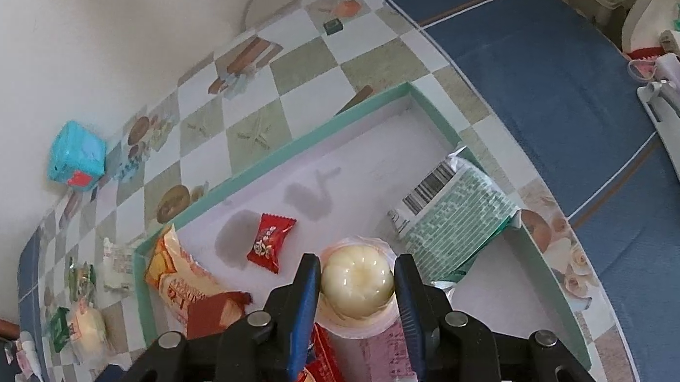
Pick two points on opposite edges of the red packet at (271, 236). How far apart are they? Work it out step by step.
True span: about 4.0 cm
Edge pixels: (261, 266), (279, 216)
Span in the image = sqrt((279 - 261)^2 + (266 - 216)^2) = 53 px
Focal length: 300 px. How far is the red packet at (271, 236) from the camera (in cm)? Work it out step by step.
Depth = focal length * true span / span in the image = 300 * 4.0 / 53 = 22.6 cm
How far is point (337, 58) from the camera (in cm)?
28.5
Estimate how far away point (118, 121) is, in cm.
37.0
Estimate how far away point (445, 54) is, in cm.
25.2
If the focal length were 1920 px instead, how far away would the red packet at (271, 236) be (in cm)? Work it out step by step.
Depth = focal length * true span / span in the image = 1920 * 4.0 / 53 = 144.9 cm
